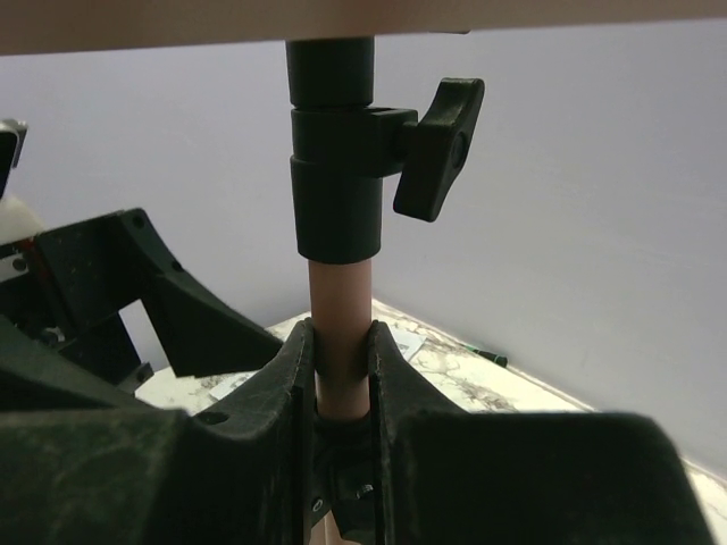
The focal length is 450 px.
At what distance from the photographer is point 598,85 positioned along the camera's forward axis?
0.509 meters

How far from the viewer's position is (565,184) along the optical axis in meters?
0.569

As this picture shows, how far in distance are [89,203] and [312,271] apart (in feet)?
2.048

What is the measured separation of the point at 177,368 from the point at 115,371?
0.032m

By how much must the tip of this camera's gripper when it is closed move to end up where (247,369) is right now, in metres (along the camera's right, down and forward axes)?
(-0.060, 0.032, 0.094)

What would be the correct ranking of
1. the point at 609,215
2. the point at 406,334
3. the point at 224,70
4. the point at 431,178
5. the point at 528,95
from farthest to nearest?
the point at 406,334, the point at 224,70, the point at 528,95, the point at 609,215, the point at 431,178

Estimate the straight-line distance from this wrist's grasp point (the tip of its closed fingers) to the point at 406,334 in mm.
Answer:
655

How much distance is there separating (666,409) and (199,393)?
0.631m

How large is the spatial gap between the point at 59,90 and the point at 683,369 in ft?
2.750

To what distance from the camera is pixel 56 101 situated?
22.02 inches

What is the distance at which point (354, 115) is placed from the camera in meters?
0.104

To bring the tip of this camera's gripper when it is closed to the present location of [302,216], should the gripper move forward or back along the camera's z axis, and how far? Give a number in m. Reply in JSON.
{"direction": "back", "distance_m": 0.030}

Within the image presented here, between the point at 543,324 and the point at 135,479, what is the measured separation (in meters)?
0.676

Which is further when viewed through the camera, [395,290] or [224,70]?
[395,290]

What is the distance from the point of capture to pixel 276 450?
0.208ft

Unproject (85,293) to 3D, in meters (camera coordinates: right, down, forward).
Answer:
(-0.139, 0.009, 0.218)

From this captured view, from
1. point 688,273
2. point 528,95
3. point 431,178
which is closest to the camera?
point 431,178

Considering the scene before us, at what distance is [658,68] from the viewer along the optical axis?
0.459 meters

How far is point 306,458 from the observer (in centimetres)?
9.1

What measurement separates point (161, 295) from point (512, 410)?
0.521 meters

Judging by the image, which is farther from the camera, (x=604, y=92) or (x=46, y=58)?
(x=46, y=58)

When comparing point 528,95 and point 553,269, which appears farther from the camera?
point 553,269

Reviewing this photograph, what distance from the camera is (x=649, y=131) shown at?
481 millimetres

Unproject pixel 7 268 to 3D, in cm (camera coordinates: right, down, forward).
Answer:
(-15.7, -0.3, 19.2)

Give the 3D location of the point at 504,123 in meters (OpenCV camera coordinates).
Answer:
(0.190, -0.210, 0.611)

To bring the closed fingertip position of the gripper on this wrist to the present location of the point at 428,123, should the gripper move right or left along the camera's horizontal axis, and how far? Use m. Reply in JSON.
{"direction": "right", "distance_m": 0.021}

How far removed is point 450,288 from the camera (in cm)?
77.4
